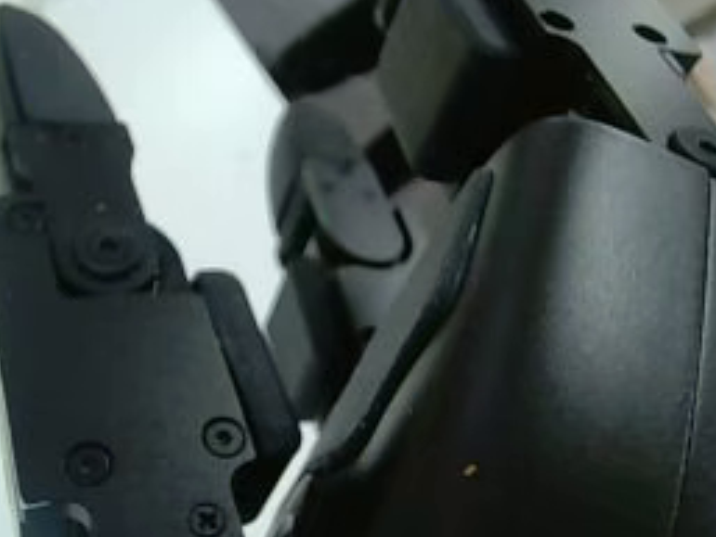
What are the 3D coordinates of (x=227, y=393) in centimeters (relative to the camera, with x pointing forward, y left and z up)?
(7.7, 1.2, -1.2)

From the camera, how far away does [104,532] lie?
0.217ft

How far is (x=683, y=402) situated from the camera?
0.063m

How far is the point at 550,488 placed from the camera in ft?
0.185

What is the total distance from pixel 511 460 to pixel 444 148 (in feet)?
0.166

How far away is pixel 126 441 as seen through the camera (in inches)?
2.81

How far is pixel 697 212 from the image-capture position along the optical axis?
0.075m

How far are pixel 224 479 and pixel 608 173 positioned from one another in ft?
0.137

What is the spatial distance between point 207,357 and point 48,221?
22mm

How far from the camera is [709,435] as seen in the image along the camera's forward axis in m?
0.062

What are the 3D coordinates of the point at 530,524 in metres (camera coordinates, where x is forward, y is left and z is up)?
(0.055, -0.011, -0.017)

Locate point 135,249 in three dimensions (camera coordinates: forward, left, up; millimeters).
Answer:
(84, 23, 2)

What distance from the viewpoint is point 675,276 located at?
6.9 centimetres

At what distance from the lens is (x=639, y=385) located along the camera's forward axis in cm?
6.2

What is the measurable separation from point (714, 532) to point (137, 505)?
0.143ft

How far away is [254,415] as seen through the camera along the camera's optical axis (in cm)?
7.8
